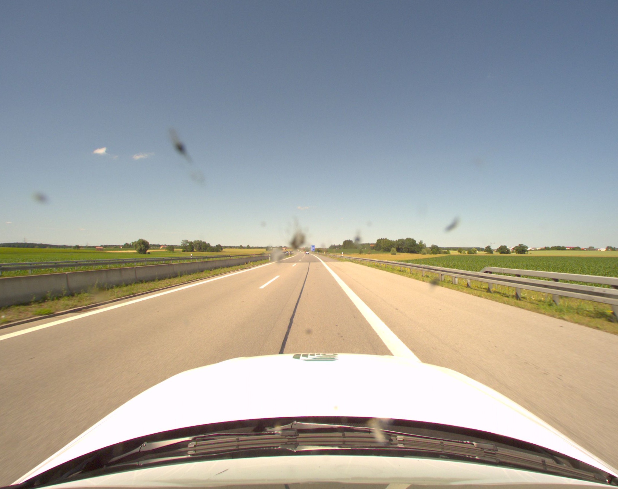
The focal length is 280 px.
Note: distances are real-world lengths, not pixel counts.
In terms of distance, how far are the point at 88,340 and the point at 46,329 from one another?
177 cm

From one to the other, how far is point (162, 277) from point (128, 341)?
11102mm

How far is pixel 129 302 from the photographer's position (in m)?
9.12

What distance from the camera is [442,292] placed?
9.67 metres

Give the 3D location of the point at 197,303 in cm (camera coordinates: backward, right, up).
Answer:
(-851, -346, -182)

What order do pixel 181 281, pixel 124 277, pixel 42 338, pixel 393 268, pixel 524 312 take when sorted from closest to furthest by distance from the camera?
pixel 42 338 < pixel 524 312 < pixel 124 277 < pixel 181 281 < pixel 393 268

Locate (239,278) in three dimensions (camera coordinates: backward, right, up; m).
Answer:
(-17.14, -4.32, -2.09)

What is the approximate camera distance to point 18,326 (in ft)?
20.9

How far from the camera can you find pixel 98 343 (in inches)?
191

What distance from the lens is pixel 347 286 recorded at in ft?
39.7

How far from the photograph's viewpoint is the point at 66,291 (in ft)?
29.7

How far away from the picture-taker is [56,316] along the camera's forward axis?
7314 millimetres

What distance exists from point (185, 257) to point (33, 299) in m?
39.3

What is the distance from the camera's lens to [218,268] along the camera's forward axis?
2314 centimetres

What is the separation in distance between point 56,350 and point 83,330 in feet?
4.16

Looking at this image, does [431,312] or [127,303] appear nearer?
[431,312]

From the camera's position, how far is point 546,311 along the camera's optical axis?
6.38 meters

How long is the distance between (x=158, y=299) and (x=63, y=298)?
269 cm

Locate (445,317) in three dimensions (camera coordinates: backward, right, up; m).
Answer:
(-6.12, 3.07, -1.63)

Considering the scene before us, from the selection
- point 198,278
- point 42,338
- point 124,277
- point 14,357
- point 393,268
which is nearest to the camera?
point 14,357

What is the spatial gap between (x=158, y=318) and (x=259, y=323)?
8.52 ft

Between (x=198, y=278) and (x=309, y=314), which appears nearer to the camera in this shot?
(x=309, y=314)

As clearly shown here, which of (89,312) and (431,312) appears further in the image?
(89,312)
